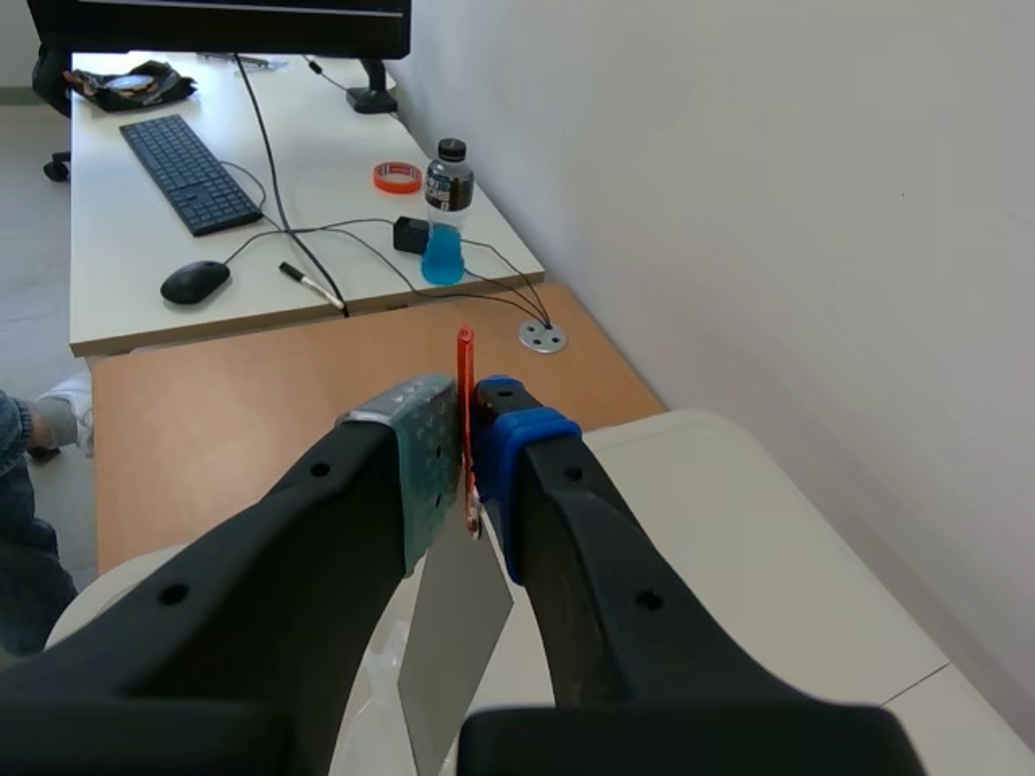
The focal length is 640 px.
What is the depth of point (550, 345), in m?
0.96
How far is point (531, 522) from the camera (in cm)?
9.7
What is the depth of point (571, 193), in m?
1.00
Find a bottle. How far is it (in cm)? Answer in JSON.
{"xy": [447, 212], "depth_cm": 93.1}
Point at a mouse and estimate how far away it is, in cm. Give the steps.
Location: (196, 282)
Endpoints: (169, 301), (220, 262)
Size in the image = √((220 − 169)² + (301 − 262)²) = 64 px
Real size ≈ 9.4 cm
Depth = focal length × real size / size in the image = 640 × 9.4 / 64 = 94.0 cm
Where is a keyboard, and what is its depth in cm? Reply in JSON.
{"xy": [181, 168], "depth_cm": 110.2}
